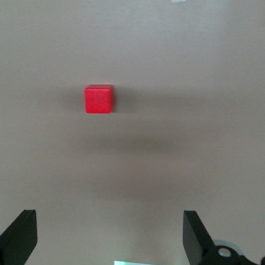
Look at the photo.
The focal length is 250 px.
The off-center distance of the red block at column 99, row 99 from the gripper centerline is 1.6 inches left.
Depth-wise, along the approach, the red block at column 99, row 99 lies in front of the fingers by 12.2 inches.
